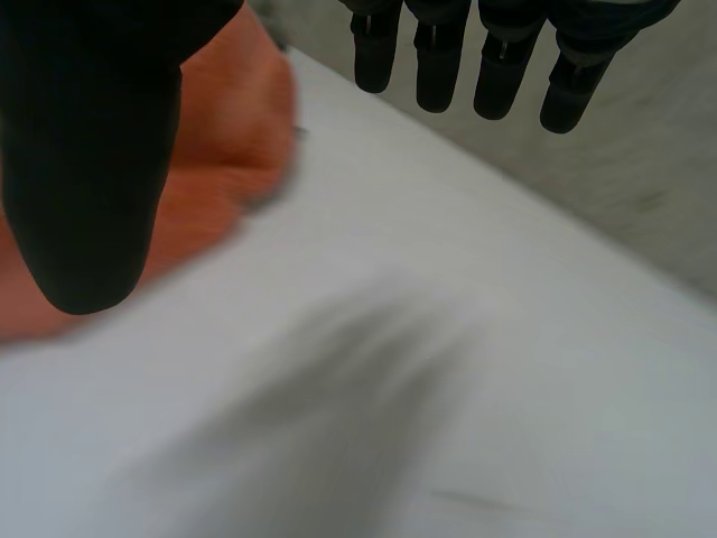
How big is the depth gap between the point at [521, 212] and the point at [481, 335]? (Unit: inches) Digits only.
9.6
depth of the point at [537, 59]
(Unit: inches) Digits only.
23.6
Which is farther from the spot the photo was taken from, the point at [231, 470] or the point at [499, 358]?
point at [499, 358]
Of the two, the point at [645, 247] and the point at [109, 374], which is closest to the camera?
point at [109, 374]
